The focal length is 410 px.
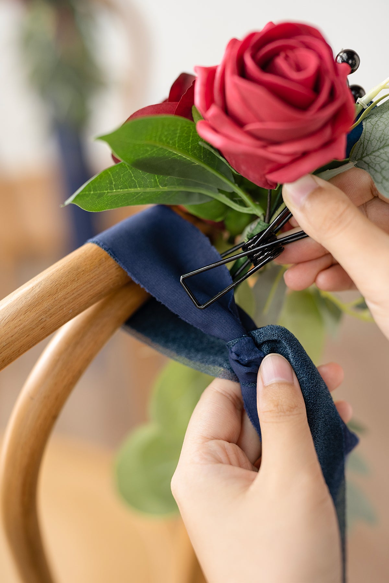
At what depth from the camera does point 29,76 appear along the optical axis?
1205 mm

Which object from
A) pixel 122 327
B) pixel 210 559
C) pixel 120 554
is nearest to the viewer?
pixel 210 559

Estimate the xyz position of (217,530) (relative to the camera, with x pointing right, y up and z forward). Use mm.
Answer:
(13, -138, 233)

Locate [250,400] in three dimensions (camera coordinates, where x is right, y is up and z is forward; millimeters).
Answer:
(38, -74, 275)

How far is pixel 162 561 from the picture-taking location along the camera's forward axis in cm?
73

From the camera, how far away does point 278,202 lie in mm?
283

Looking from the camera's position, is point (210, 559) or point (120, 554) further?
point (120, 554)

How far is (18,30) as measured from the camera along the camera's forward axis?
3.82ft

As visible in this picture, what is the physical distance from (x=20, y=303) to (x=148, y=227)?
0.37ft

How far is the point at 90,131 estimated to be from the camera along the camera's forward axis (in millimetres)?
1258

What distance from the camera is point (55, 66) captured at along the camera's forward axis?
46.2 inches

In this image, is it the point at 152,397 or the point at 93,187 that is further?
the point at 152,397

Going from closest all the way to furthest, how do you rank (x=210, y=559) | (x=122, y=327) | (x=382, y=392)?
(x=210, y=559), (x=122, y=327), (x=382, y=392)

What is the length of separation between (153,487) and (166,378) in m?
0.14

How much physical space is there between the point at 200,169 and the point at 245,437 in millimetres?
192

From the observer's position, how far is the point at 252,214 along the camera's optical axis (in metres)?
0.32

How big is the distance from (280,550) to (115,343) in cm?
82

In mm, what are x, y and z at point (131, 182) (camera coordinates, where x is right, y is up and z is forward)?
(-39, 67, 250)

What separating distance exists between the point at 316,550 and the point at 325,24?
2.32ft

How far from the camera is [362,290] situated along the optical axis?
25cm

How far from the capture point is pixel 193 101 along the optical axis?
0.24 m

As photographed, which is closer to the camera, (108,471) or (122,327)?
(122,327)

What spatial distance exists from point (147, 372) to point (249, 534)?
0.71 m
